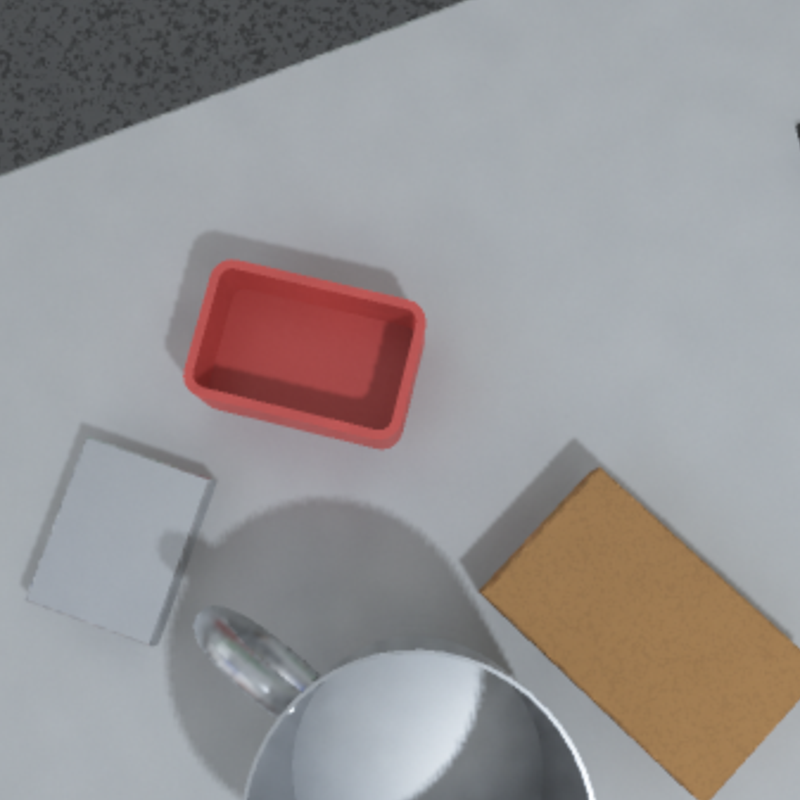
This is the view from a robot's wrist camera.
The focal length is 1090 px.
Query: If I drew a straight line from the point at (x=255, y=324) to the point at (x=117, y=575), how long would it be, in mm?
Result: about 98 millimetres
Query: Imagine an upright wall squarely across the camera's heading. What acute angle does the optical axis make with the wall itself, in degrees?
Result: about 9°
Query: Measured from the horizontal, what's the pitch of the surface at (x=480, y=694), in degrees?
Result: about 0°
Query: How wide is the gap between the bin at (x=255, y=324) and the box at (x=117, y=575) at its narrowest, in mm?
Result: about 24 millimetres
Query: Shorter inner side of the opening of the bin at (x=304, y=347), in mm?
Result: about 41 millimetres
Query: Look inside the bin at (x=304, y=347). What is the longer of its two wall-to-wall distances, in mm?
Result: about 67 millimetres
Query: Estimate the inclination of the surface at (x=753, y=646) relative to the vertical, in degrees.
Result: about 90°
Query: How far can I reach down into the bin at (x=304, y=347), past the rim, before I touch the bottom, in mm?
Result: about 27 millimetres
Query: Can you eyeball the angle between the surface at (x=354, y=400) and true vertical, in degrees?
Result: about 90°
